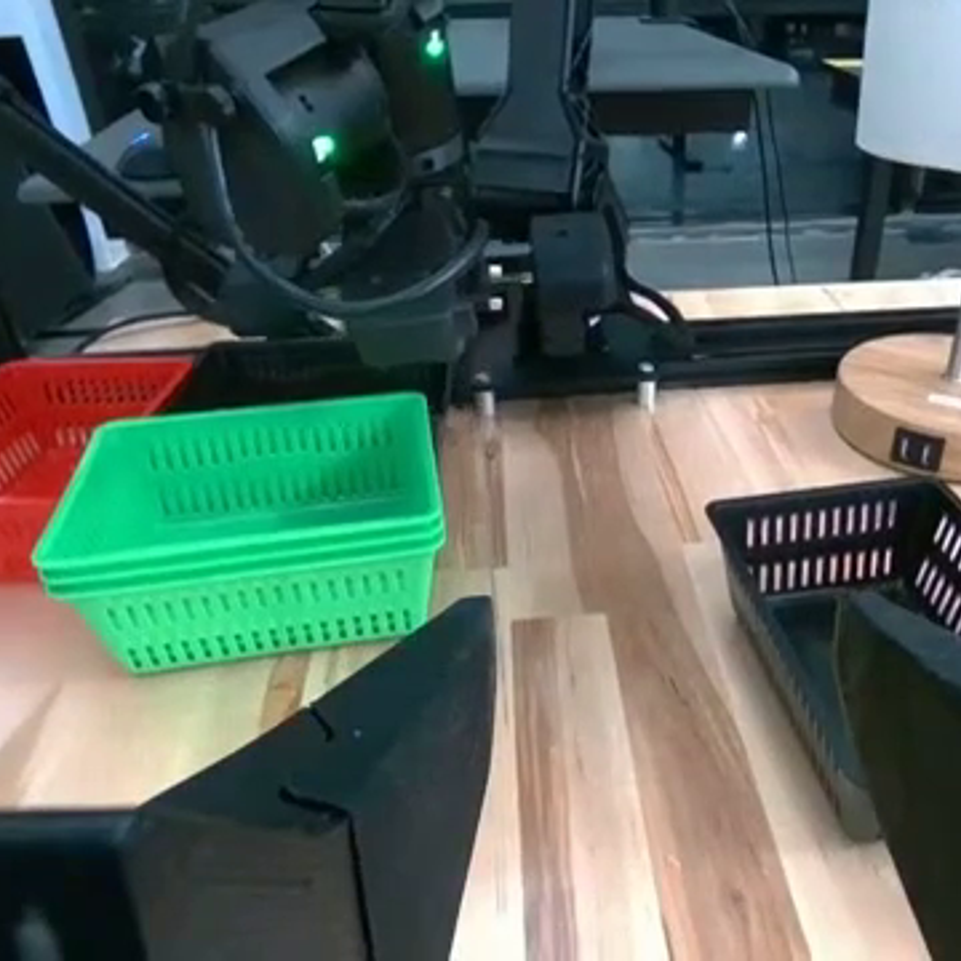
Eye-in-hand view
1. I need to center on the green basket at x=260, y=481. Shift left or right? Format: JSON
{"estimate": "left"}
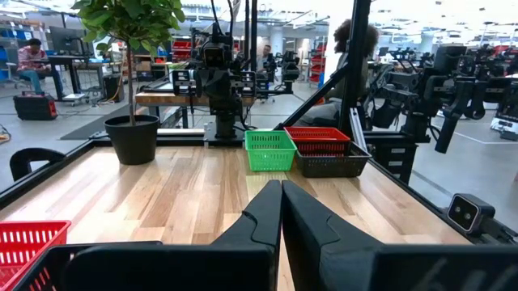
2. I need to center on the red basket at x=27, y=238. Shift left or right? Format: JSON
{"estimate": "left"}
